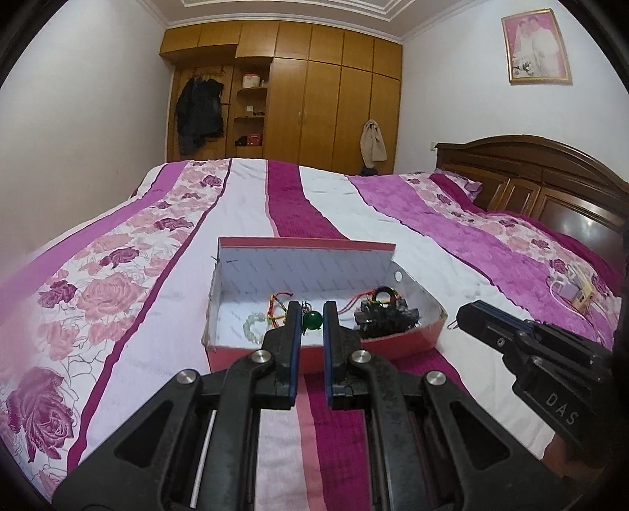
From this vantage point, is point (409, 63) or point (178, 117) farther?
point (178, 117)

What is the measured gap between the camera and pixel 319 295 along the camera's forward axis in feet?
1.193

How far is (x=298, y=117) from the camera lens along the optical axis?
2381 millimetres

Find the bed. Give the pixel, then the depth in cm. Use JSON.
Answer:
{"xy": [244, 220], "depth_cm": 64.8}

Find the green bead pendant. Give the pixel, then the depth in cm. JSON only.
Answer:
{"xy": [313, 320], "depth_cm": 11.3}

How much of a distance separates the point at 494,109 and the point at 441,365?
1.988 m

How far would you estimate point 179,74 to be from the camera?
2282mm

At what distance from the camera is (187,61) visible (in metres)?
2.138

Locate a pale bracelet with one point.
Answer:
(254,326)

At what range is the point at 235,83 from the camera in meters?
2.496

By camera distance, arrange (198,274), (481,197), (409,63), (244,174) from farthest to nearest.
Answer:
(409,63) > (481,197) > (244,174) > (198,274)

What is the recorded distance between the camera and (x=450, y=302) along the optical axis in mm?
358

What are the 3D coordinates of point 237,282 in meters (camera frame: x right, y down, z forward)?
(-0.105, 0.046, 0.338)

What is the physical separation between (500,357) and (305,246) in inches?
12.91

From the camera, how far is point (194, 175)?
1074mm

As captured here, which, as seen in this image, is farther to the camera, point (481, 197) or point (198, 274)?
point (481, 197)

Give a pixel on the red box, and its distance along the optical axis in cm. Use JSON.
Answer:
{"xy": [312, 359], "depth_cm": 20.7}

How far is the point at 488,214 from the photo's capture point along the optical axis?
101.2 centimetres

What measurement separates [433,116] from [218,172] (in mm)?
2108

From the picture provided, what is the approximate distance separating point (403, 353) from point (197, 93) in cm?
338.6

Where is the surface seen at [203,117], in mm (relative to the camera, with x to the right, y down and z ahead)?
(-1352, -1683, 2504)
